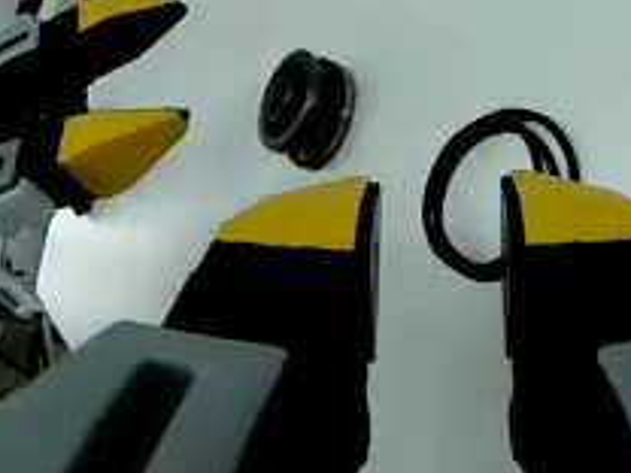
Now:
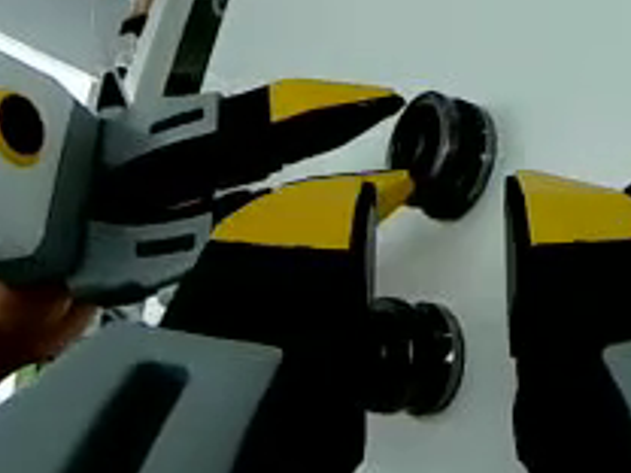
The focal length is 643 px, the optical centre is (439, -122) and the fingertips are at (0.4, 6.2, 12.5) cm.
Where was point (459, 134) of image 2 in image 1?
[322, 89]
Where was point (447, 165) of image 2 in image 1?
[309, 116]
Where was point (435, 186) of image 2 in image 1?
[298, 134]
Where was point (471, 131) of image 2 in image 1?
[334, 88]
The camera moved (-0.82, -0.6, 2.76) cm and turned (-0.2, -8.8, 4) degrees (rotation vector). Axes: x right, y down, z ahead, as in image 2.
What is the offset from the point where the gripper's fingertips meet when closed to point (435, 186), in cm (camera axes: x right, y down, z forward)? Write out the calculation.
Match in image 1: (298, 134)
Lens distortion: too large to triangulate
Depth ≈ 18.4 cm
Right of the camera ≈ -0.1 cm
Down from the camera ≈ 9.6 cm
From the fingertips = (right, down, depth) - fingertips = (-0.1, 9.6, 18.4) - (0.4, 6.2, 12.5) = (-0.5, 3.4, 5.9) cm
Between the fingers? no
